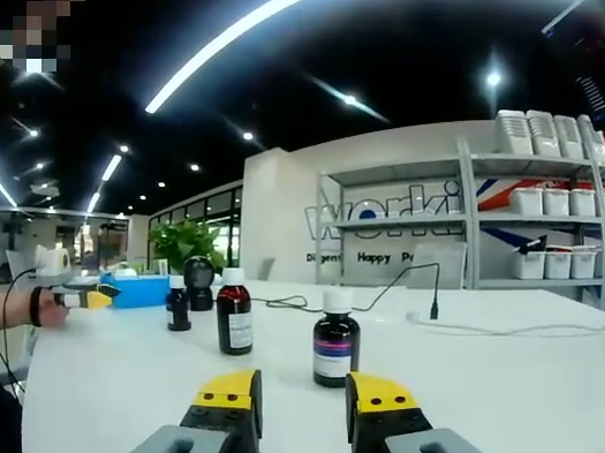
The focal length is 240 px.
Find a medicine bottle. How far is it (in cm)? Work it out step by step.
Position in the image: (335, 339)
Edges: (312, 338), (360, 338)
Size in pixels = 360 − 312 = 48 px
Physical size ≈ 4.5 cm
Distance = focal length × physical size ÷ size in pixels = 240 × 4.5 ÷ 48 = 22.5 cm
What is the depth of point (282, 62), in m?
1.903
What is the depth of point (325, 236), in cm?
296.2
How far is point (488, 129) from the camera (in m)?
1.994
